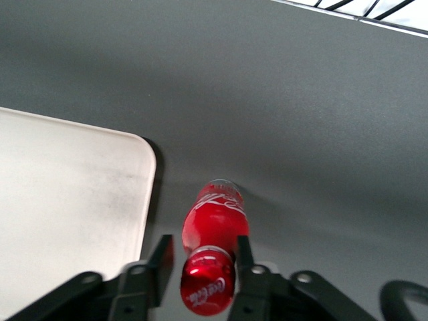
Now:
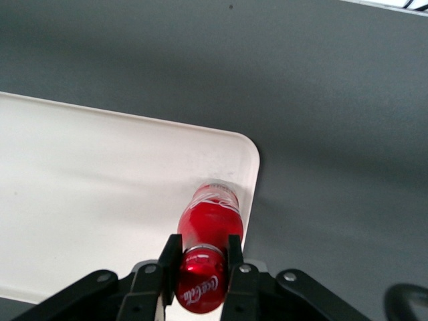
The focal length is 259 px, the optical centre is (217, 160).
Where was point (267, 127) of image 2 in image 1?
[167, 128]
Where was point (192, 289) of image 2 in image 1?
moved
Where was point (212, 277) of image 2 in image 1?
moved
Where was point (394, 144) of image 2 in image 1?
[302, 150]
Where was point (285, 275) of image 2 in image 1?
on the gripper
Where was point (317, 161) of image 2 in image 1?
[221, 165]
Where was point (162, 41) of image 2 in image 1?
[57, 32]
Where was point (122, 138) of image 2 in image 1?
[14, 136]
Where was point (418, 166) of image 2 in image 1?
[326, 173]
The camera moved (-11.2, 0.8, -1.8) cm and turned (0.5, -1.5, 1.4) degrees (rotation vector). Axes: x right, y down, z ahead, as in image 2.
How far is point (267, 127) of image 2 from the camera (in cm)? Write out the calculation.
Same point in image 1: (167, 128)
Lens distortion: small
Without the rotation = (167, 128) rotated by (-0.5, 1.5, -1.4) degrees = (173, 132)
Shift in x = 173 - 267 = -94 px
Pixels from centre = 173 - 217 = -44 px
Depth = (focal length * move right - pixels from centre * move ahead) / shift = (259 * (-11.2) - (-44) * (-1.8)) / (-94) = (-2900.8 - 79.2) / (-94) = -2980 / (-94) = 31.7 cm
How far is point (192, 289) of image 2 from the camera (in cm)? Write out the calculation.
Same point in image 1: it moved, so can't triangulate
Estimated depth ≈ 12.0 cm
